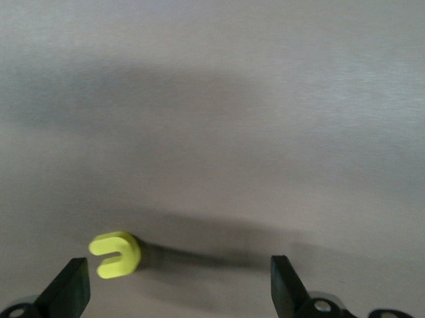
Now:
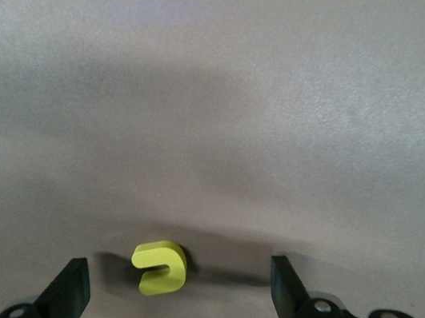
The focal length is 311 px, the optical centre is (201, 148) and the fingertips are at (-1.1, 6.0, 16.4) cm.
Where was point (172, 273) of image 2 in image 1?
[123, 260]
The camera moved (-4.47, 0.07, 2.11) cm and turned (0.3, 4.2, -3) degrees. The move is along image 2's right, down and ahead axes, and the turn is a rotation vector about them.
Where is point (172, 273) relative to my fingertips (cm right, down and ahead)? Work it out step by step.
Same point in image 1: (123, 260)
Lens distortion: small
Corrected for the turn = (123, 260) rotated by (-0.3, -4.2, 3) degrees = (92, 259)
Parallax in x = 92 - 172 = -80 px
Pixels from centre = 92 - 201 = -109 px
Depth = (focal length · move right - pixels from centre · move ahead) / parallax = (311 · (-4.47) - (-109) · 2.11) / (-80) = (-1390.17 - (-229.99)) / (-80) = -1160.18 / (-80) = 14.5 cm
Right of the camera = (x - centre x) · depth / focal length = (172 - 201) · 14.5 / 311 = -1.4 cm
Down from the camera = (y - centre y) · depth / focal length = (273 - 148) · 14.5 / 311 = 5.8 cm
From the fingertips = (right, down, depth) - fingertips = (-1.4, 5.8, 14.5) - (-1.1, 6.0, 16.4) = (-0.3, -0.2, -1.9) cm
If I closed now, would that point be between the fingertips? yes
